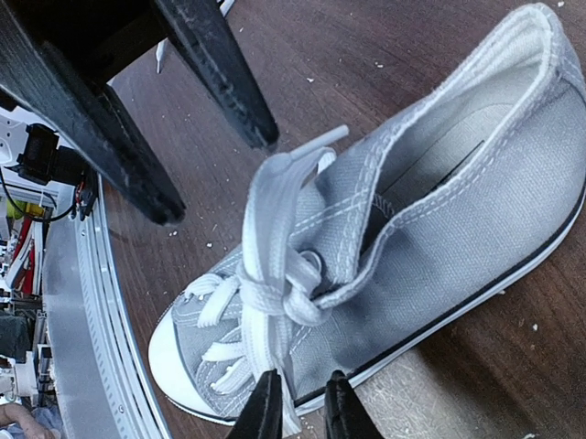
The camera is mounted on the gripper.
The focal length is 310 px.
Between pixel (340, 279) and pixel (437, 415), the lens is nearest to pixel (340, 279).
The image puts pixel (487, 71) at a depth of 64 mm.
The distance of pixel (487, 71) from pixel (223, 34) is about 65 mm.
Looking at pixel (526, 197) and pixel (112, 384), what sits nearer the lens is pixel (526, 197).
The Euclidean distance from pixel (526, 197) to pixel (222, 427) measures 221 mm.
In the real scene, pixel (437, 415) and pixel (340, 279) are separated by 88 mm, point to point.
